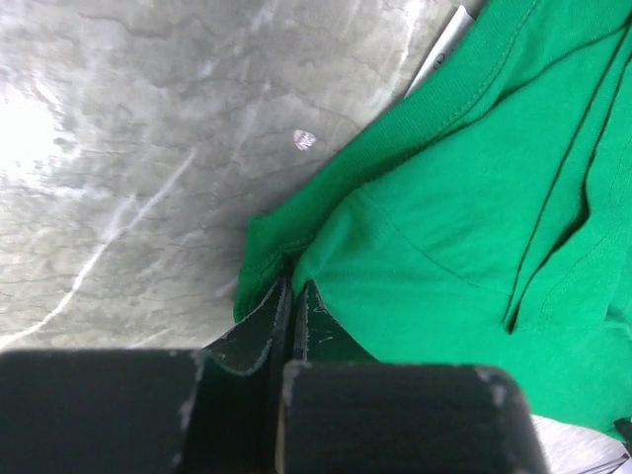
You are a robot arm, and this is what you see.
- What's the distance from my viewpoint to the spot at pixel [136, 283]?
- 13.1 centimetres
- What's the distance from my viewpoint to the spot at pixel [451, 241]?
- 17.2 centimetres
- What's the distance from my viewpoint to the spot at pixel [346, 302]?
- 17.0 centimetres
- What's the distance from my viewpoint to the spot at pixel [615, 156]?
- 17.5 centimetres
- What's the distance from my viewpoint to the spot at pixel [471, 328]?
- 21.9 centimetres
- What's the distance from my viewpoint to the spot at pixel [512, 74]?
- 13.5 centimetres
